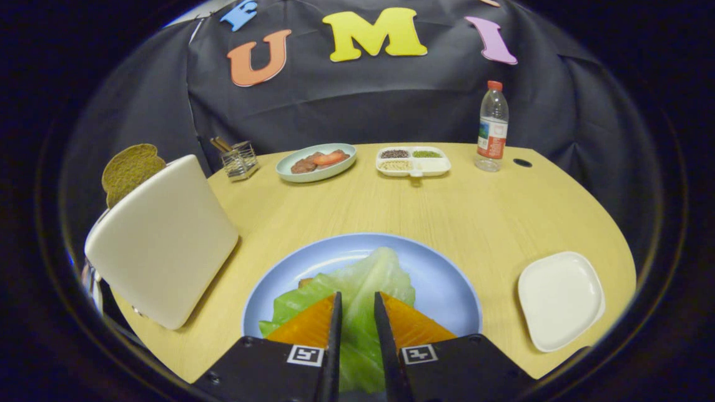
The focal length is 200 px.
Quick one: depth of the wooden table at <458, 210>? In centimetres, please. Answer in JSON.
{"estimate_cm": 28.2}
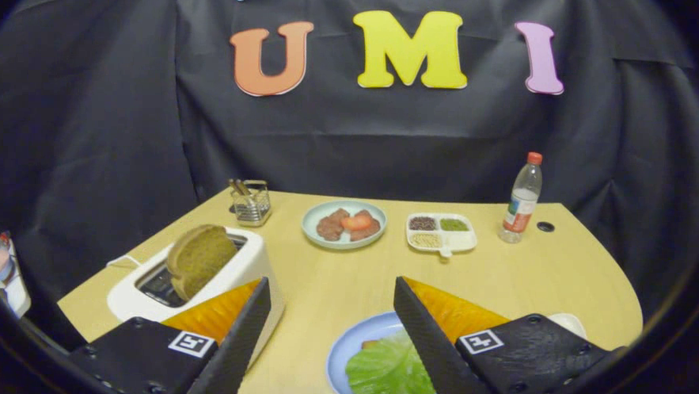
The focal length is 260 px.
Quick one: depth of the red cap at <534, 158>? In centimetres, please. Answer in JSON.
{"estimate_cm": 42.1}
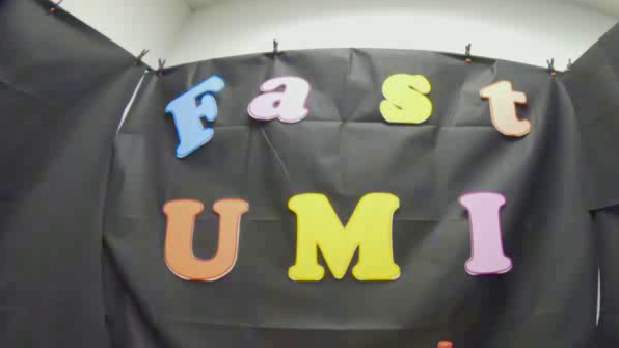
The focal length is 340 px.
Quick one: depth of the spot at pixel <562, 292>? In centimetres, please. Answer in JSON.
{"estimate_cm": 77.7}
